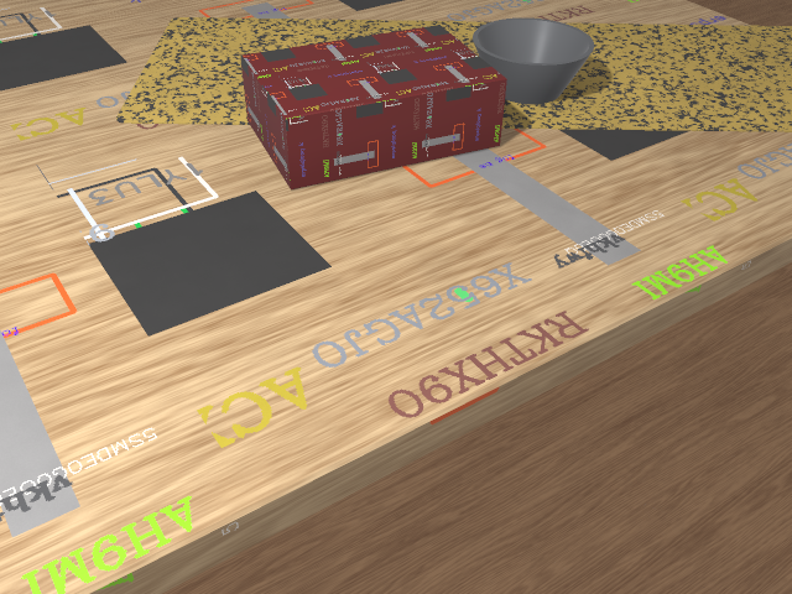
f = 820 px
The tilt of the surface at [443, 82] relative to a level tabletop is 1 deg.
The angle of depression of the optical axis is 39 deg.
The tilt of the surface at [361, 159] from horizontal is 90 deg.
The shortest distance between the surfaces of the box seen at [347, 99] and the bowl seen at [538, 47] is 2.1 cm.
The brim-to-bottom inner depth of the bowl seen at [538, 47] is 4.2 cm.
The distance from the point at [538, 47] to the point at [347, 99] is 23.9 cm.
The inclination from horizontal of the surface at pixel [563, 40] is 65 deg.
